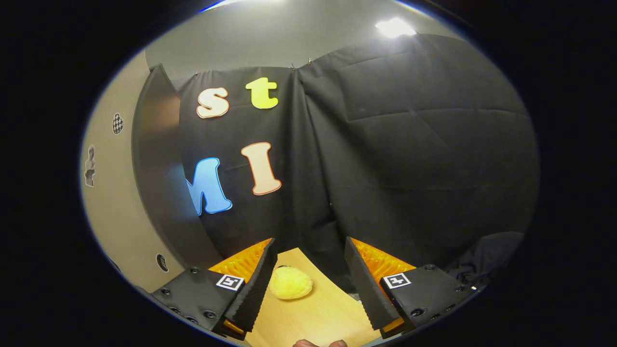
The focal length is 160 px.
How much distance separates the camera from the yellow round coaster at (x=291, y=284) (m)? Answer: Around 0.408 m
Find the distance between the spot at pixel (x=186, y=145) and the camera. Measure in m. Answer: Around 0.515 m
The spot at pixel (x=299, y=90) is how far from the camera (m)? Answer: Around 0.822 m
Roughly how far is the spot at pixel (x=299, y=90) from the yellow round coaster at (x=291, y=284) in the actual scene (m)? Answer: Around 1.117 m
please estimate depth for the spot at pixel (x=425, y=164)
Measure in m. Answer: Around 0.470 m
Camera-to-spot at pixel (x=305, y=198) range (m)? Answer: Around 0.817 m
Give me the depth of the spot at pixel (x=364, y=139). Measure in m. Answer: Around 0.625 m
